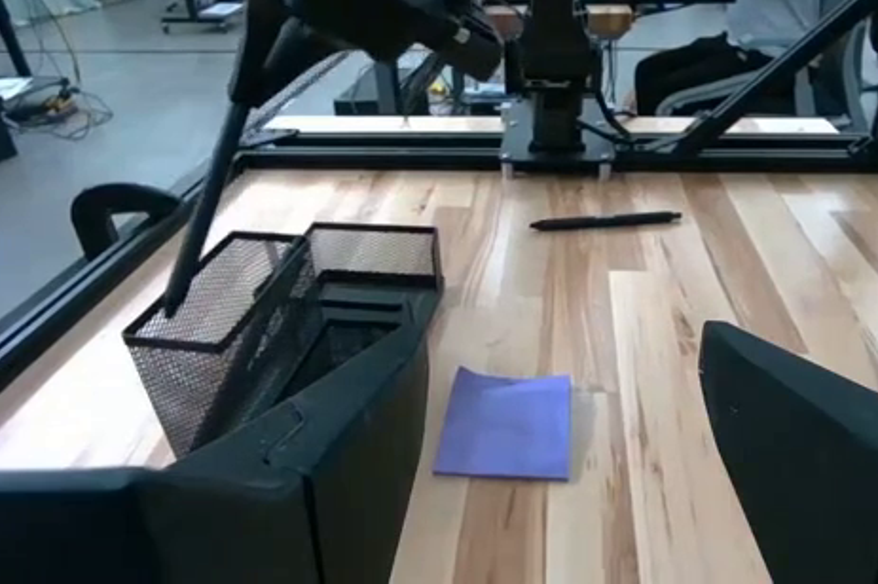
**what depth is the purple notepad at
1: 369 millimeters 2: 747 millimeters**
1

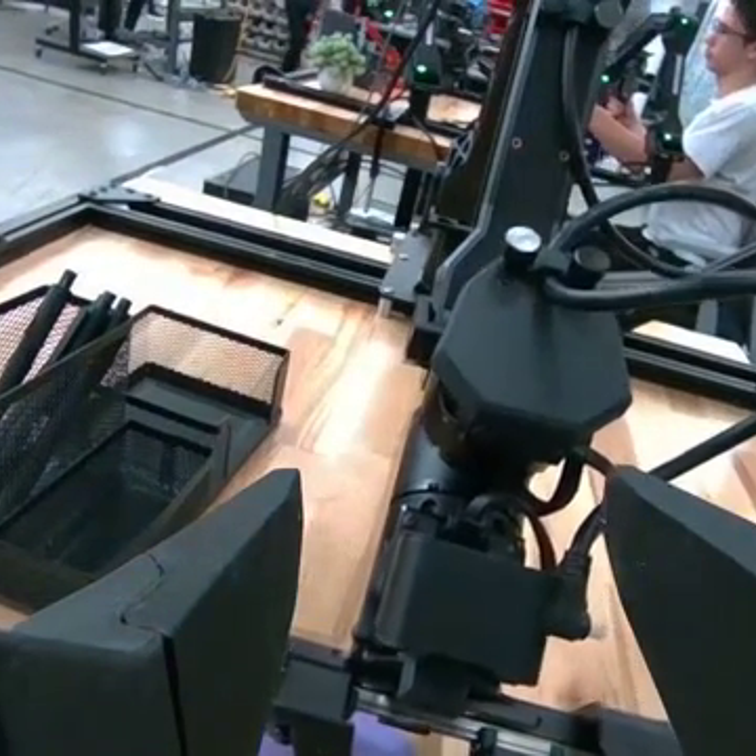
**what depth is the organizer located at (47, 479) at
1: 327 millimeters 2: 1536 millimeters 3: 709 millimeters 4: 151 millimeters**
1

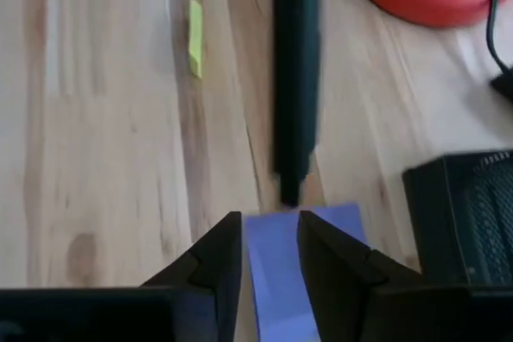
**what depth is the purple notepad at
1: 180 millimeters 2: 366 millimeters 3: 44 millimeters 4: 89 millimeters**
1

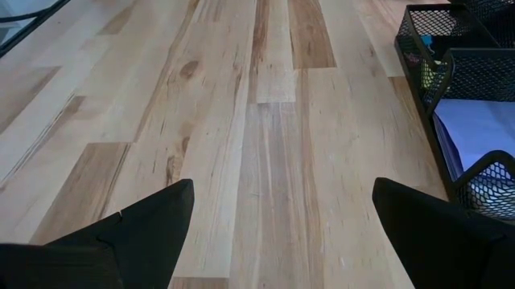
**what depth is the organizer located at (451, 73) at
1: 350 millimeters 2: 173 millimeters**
2

